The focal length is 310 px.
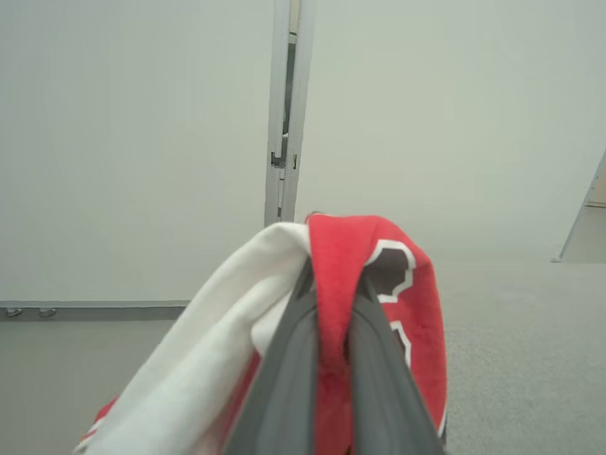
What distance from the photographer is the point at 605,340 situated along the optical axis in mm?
368

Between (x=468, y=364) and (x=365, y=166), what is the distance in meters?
0.572

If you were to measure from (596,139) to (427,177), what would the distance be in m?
0.561

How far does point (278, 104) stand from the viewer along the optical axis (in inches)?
28.60

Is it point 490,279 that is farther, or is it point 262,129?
point 262,129

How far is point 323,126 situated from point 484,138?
0.454 metres

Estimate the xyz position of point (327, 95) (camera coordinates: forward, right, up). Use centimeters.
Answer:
(72.9, 5.9, 31.1)

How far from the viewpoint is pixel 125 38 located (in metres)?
0.635

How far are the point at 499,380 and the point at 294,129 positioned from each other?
25.00 inches

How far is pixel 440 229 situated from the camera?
917mm

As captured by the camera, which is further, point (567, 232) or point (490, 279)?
point (567, 232)

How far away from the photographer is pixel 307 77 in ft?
2.325

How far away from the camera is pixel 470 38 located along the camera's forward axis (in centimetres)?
71.5

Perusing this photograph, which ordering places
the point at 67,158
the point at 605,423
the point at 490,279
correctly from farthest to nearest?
the point at 67,158
the point at 490,279
the point at 605,423

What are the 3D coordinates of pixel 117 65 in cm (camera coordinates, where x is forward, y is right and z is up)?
(65.2, -38.4, 33.6)

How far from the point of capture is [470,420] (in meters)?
0.272

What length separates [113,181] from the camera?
2.425 feet

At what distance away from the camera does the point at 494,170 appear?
2.834 ft

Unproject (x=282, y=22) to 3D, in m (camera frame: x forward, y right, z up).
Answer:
(0.664, -0.044, 0.442)

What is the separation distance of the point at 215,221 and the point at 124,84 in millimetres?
357

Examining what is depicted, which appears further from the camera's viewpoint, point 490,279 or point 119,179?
point 119,179

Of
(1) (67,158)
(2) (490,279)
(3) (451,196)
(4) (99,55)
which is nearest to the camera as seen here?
(2) (490,279)

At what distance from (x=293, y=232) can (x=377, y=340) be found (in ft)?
0.148
